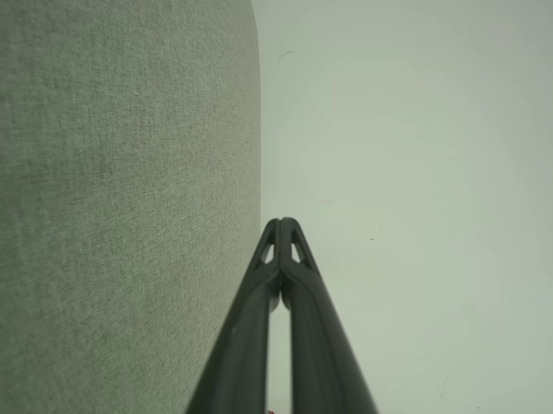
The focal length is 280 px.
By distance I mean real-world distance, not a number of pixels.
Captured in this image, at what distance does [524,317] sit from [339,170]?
0.41 m

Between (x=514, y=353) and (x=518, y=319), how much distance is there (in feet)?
0.22

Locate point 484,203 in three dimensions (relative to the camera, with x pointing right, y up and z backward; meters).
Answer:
(0.339, 0.006, -0.456)

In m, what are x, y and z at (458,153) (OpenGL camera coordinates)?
(0.298, 0.088, -0.456)

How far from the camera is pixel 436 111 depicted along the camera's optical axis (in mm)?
454

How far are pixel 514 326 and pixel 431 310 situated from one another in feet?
0.49

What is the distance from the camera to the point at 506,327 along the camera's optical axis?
478 mm

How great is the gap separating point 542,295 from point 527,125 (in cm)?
29.5

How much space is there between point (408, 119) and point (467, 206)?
17.4 centimetres

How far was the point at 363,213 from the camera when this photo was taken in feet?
1.59

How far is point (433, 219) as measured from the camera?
0.47 m

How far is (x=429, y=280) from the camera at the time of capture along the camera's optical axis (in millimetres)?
476

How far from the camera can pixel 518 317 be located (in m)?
0.48

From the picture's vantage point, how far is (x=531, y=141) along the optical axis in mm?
447

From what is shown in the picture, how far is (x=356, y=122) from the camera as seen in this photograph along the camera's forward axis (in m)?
0.47

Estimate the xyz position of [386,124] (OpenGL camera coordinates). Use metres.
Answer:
(0.182, 0.139, -0.467)

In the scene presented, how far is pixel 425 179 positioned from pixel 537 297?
0.29 meters

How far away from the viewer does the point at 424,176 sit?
1.532 ft
